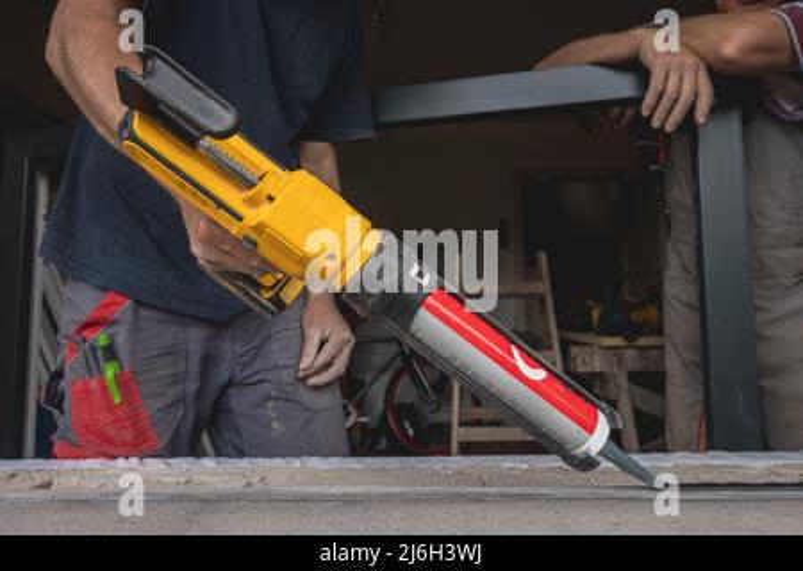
Let me know the depth of the gray work trousers at [191, 384]. Report lengths in inches. Roughly is fine.
Answer: Around 49 inches
what is distance between the red tool pouch at [100, 405] and the gray work trousers at [191, 384]
Report lengths in inches. Roughly is fine.
Answer: Around 5 inches
Tell which is farther away: the point at [473, 350] or the red tool pouch at [100, 405].
Answer: The red tool pouch at [100, 405]
Let me check the distance from the point at [339, 282] to the point at [473, 350]. Report lengths in inches. Roughly is fine.
Answer: Around 6 inches
Between the point at [306, 389] and the point at [339, 282], what's closest to the camera?
Answer: The point at [339, 282]
How far is the point at [718, 104] from me, looking through this camera? Report lengths in inches. Roughly is fine.
Answer: Around 47 inches
Please compute the straight-line distance between the point at [306, 389] and the point at [718, 104]. Report lengths in inches. Roughly is fine.
Answer: Around 29 inches
